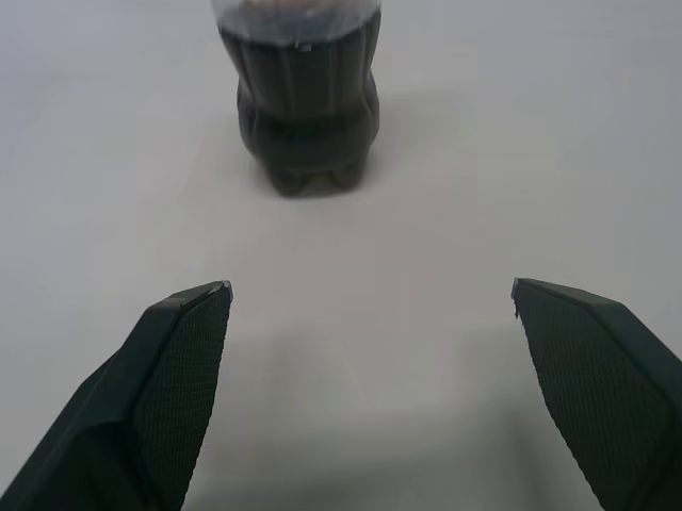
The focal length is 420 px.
Is the spot at pixel x=586, y=378 set back farther from the camera than the spot at pixel x=326, y=192?
Answer: No.
Depth estimate for the spot at pixel x=137, y=325, please. Give it in centimetres. Roughly is fine.
Answer: The depth is 7 cm.
Give me the depth of the spot at pixel x=623, y=485. Give it in centimetres. Roughly is fine.
Answer: About 6 cm from the camera.
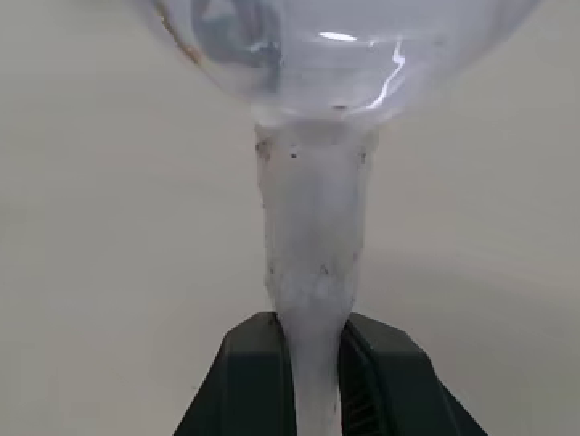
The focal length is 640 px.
Depth estimate for the spot at pixel x=343, y=329, please. Give it in centimetres. Roughly is fine.
Answer: The depth is 9 cm.
Give me the depth of the spot at pixel x=240, y=407. Give it in centimetres. Roughly is fine.
Answer: About 7 cm from the camera.
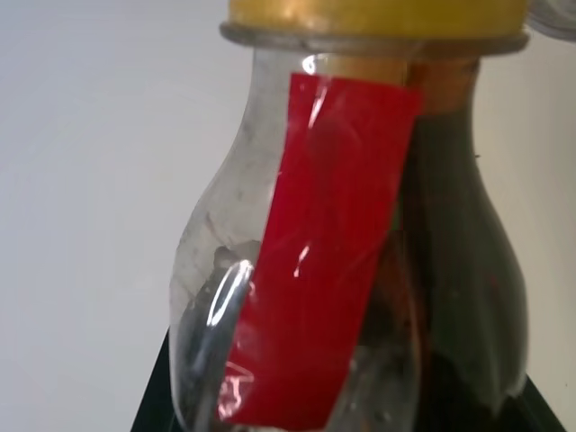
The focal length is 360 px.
Depth estimate for the spot at pixel x=339, y=194, please. Give it in centimetres. Roughly is fine.
Answer: The depth is 8 cm.
Give me the depth of the spot at pixel x=315, y=169. Give it in centimetres. Roughly is fine.
Answer: About 8 cm from the camera.
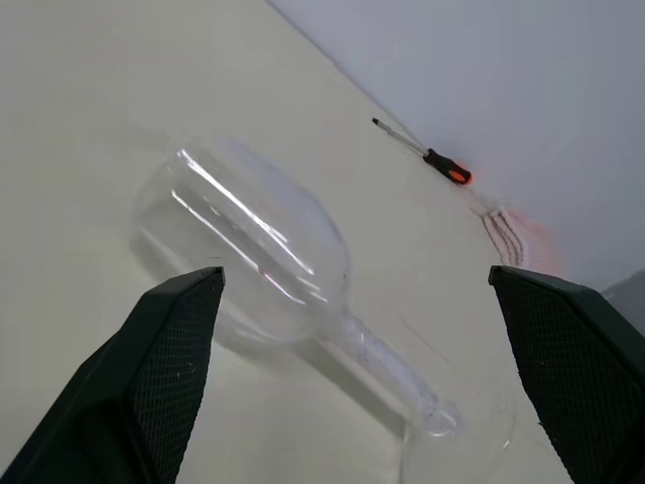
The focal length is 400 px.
Depth estimate for the spot at pixel x=582, y=328, please. Give it in centimetres. Roughly is fine.
Answer: The depth is 7 cm.
Give me the depth of the spot at pixel x=532, y=398. Give it in centimetres. Roughly is fine.
Answer: About 8 cm from the camera.
